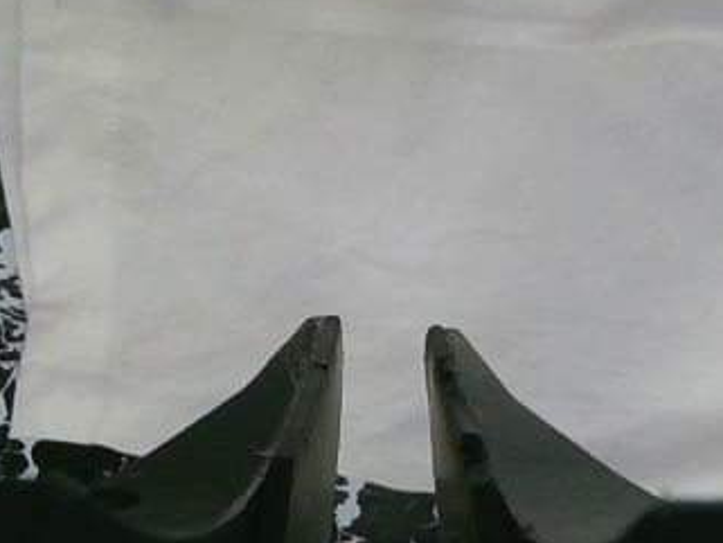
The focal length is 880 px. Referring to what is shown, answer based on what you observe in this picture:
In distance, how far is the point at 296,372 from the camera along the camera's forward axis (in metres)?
0.117

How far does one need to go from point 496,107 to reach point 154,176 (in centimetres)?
8.6

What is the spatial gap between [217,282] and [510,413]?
0.144 meters

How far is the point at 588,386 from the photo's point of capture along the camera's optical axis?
0.252 meters

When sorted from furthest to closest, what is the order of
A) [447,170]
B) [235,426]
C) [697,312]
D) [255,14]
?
[697,312]
[447,170]
[255,14]
[235,426]

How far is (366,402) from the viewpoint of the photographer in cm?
26.1

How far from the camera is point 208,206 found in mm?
223

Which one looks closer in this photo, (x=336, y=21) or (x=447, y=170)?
(x=336, y=21)

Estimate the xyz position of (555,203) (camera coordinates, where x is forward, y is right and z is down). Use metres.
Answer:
(0.219, 0.049, -0.017)

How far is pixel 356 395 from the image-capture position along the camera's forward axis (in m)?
0.259

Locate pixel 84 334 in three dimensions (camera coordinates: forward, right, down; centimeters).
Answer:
(24.5, -7.6, 1.7)

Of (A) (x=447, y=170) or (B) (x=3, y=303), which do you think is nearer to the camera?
(A) (x=447, y=170)

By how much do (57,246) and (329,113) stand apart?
0.267 feet

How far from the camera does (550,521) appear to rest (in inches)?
2.78

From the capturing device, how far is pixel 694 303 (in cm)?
23.3

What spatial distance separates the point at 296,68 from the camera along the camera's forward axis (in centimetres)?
20.0

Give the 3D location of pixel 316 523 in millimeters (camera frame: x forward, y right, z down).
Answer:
(108, -5, 31)

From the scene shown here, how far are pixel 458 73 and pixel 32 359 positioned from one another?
145 mm

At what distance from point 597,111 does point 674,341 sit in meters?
0.075

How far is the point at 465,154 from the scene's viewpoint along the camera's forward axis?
21.2 centimetres

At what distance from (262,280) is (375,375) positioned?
0.045m

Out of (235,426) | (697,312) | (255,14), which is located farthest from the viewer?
(697,312)

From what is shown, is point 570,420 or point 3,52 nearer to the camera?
point 3,52
